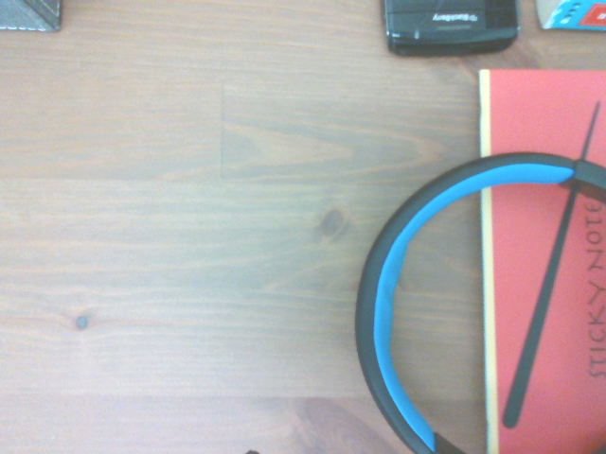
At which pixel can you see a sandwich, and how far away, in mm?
I can't answer that: there isn't a sandwich in the photo.
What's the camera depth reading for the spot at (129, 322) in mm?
Somewhere near 248 mm.
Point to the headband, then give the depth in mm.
(394, 274), 229 mm
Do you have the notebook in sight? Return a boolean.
True
